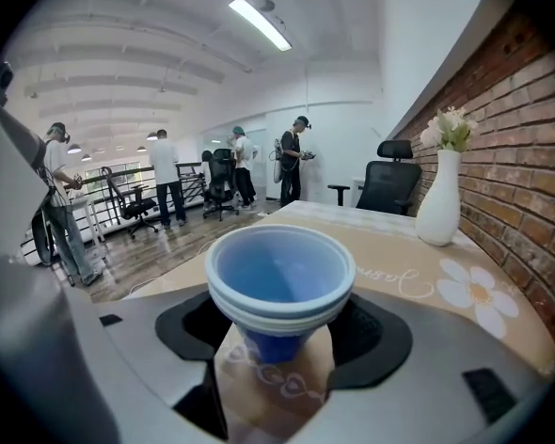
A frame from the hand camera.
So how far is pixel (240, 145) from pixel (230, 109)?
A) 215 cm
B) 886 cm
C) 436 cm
A)

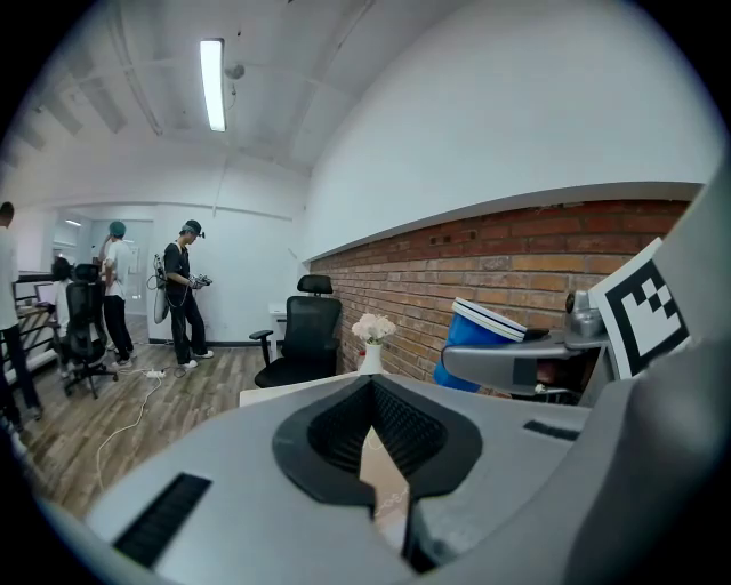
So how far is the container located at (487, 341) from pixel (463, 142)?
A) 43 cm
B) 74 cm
B)

